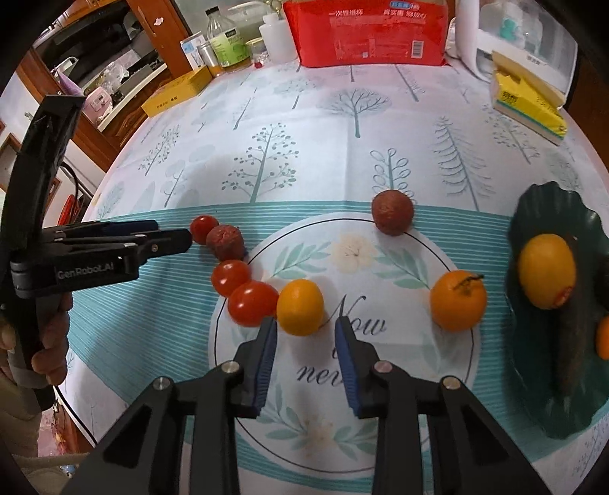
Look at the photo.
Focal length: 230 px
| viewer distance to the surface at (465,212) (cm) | 15.9 |
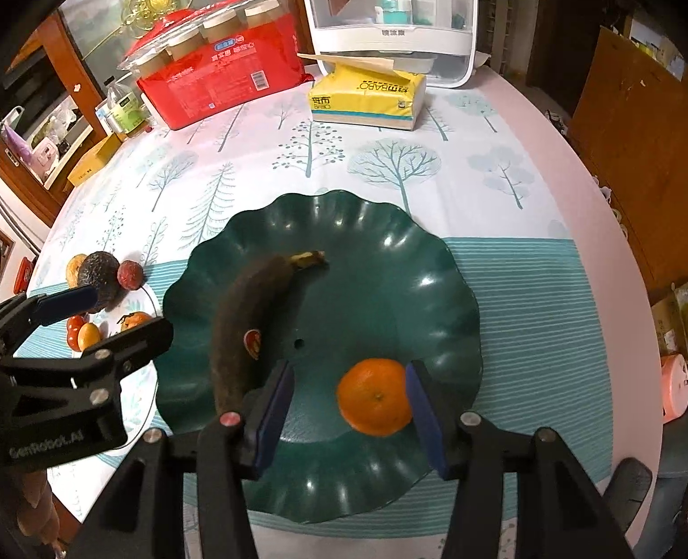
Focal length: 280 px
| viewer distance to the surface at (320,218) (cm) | 21.6 |
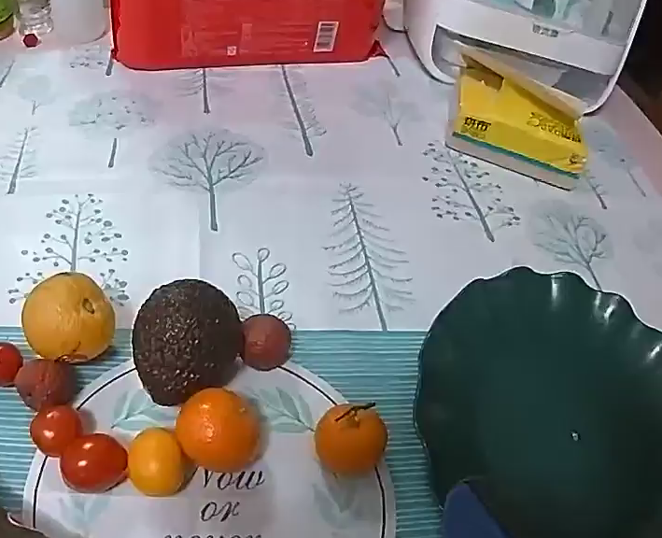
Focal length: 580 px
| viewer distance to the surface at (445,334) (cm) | 35.1 |
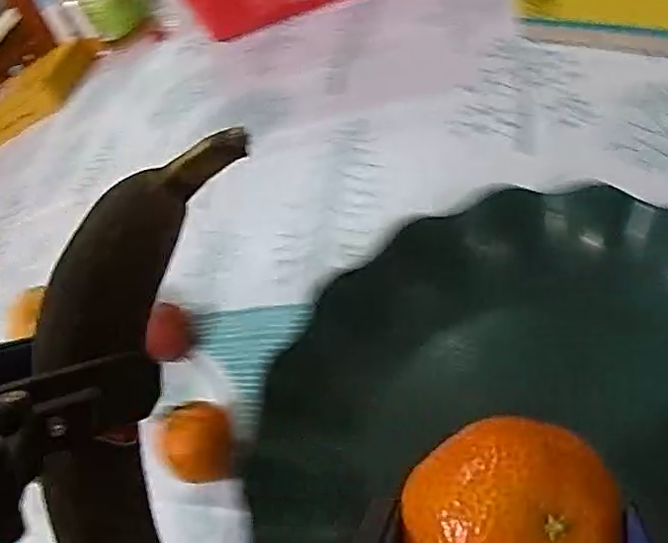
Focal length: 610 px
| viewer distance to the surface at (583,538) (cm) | 9.1 |
